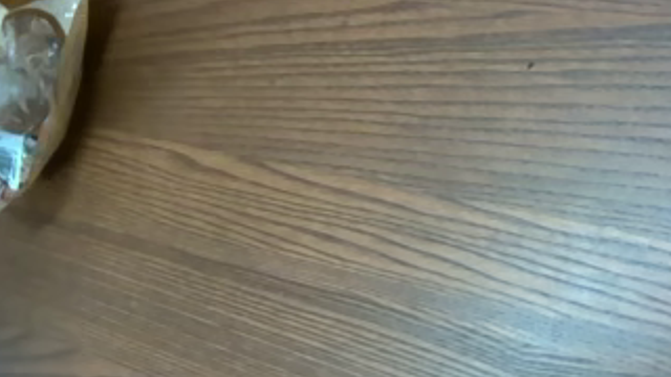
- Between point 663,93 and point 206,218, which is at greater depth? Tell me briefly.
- Of point 663,93 and point 206,218, the more remote from the camera is point 206,218.
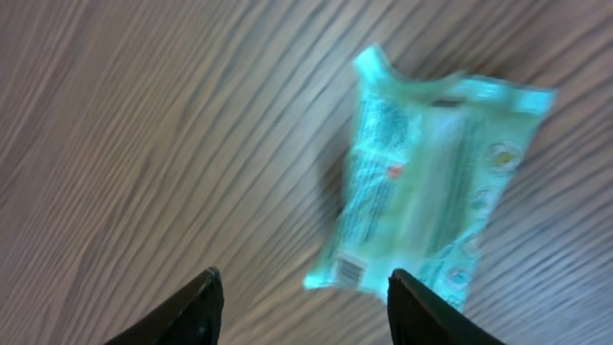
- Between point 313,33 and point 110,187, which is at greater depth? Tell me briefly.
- Of point 313,33 and point 110,187, the more remote from the camera is point 110,187.
